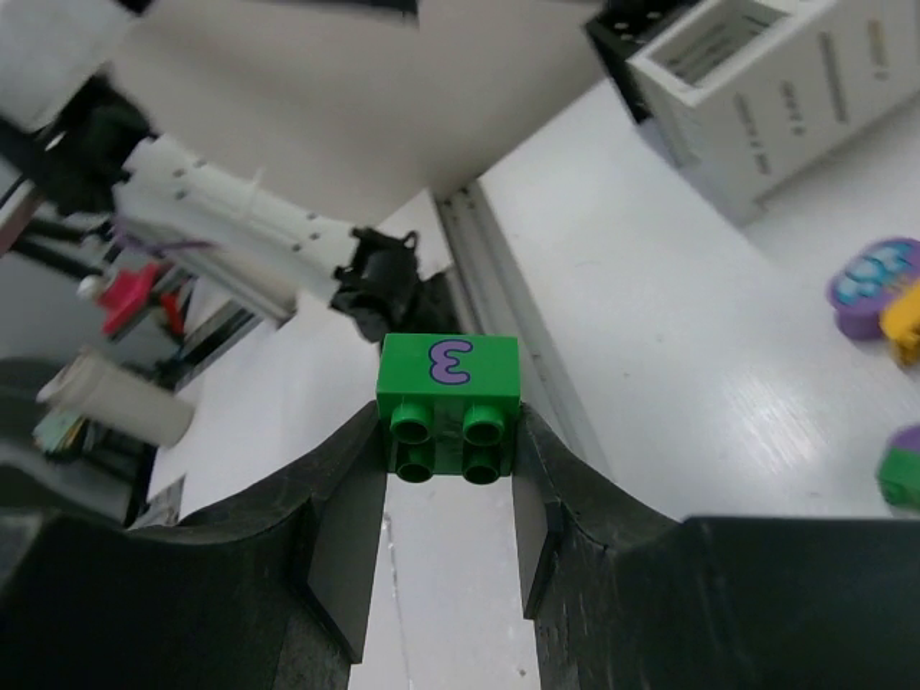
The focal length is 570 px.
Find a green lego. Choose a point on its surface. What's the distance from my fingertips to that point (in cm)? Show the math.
Where the fingertips would meet: at (450, 413), depth ≈ 14.9 cm
Green lego: at (449, 388), depth ≈ 12.4 cm
Forward = object depth - fingertip depth = 12.4 - 14.9 = -2.5 cm
Right of the fingertips ≈ 0.1 cm
Down from the fingertips ≈ -0.9 cm
Straight-line distance = √(forward² + right² + down²) = √((-2.5)² + 0.1² + (-0.9)²) = 2.7 cm
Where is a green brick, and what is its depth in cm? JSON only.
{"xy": [896, 492], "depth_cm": 29.3}
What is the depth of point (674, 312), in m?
0.463
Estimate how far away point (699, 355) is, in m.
0.430
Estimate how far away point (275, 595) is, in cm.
6.3
